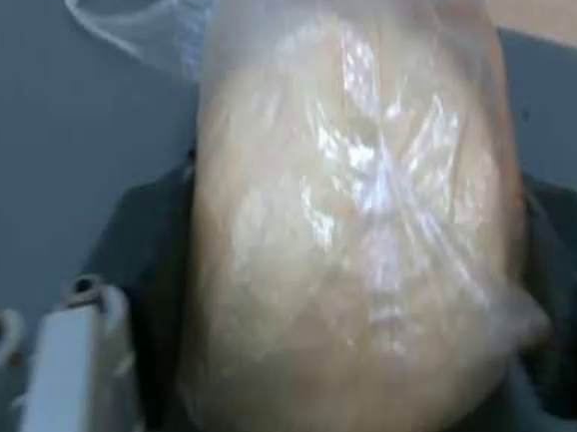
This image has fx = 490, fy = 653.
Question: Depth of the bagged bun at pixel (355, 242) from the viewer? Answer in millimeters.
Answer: 86 millimeters

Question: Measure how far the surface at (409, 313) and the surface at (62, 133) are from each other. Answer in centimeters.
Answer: 10.7 centimeters

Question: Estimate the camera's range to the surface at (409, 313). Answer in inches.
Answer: 3.4 inches

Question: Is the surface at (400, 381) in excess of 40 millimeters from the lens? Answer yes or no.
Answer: Yes

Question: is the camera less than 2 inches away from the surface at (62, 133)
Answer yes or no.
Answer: No

